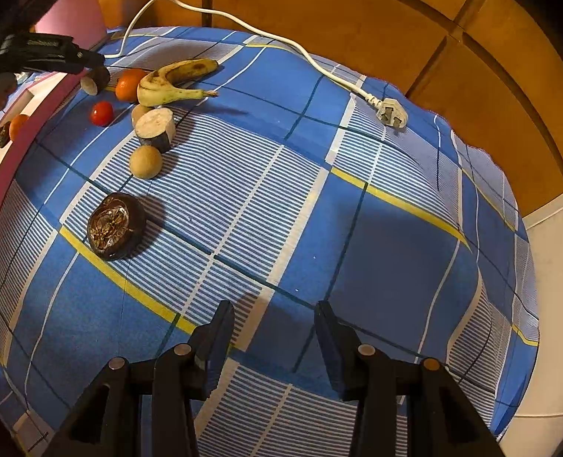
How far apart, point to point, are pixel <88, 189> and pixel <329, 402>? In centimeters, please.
About 24.3 cm

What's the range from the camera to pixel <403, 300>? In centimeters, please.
About 15.2 cm

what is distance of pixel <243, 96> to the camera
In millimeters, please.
About 202 mm

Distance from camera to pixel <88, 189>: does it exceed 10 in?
No

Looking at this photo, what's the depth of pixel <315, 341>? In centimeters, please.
About 13.0 cm

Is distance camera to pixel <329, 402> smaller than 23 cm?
Yes

